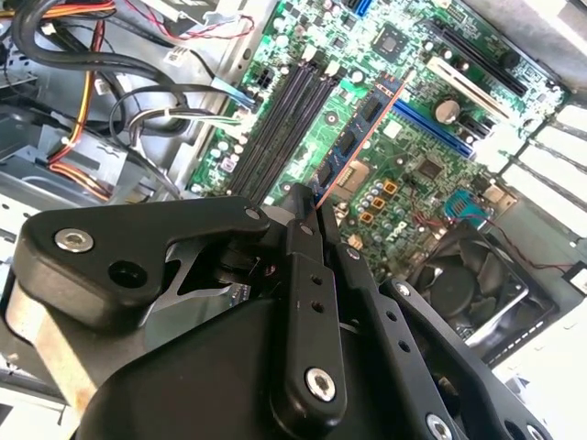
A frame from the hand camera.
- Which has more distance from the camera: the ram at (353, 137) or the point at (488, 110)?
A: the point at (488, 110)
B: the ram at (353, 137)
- A
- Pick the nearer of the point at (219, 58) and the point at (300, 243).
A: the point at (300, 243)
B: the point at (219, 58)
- A
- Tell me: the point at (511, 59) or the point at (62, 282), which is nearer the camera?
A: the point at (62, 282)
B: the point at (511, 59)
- A
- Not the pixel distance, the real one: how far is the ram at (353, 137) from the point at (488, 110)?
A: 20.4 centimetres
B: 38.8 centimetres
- A
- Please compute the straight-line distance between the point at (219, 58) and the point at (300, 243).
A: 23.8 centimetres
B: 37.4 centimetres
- A
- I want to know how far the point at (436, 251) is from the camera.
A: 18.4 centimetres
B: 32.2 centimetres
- B
